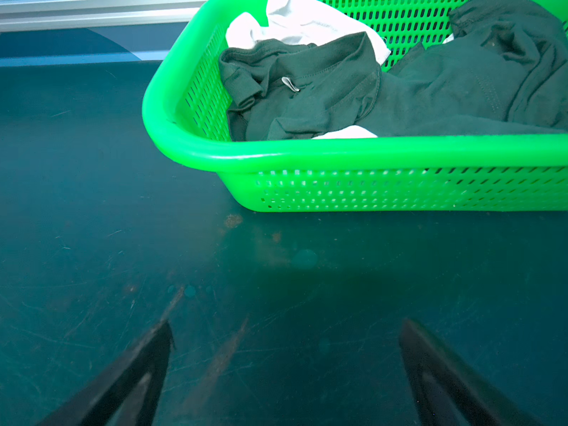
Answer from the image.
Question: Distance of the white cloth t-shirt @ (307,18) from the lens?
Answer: 10.2 inches

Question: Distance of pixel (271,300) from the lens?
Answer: 6.6 inches

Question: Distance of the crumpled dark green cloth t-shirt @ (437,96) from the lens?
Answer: 8.2 inches

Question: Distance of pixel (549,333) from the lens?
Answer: 6.0 inches

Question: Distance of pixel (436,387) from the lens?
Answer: 3.2 inches

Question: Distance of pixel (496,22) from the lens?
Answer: 8.6 inches

